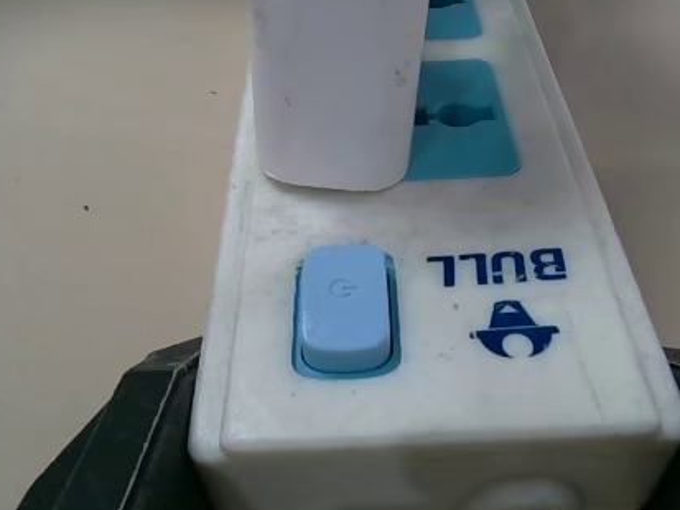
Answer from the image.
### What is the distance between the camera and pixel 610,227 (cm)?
9 cm

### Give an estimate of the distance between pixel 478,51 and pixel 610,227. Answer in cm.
5 cm

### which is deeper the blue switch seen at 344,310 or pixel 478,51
Pixel 478,51

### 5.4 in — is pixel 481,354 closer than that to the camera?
Yes

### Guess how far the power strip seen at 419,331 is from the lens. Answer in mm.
77 mm

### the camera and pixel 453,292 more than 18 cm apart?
No

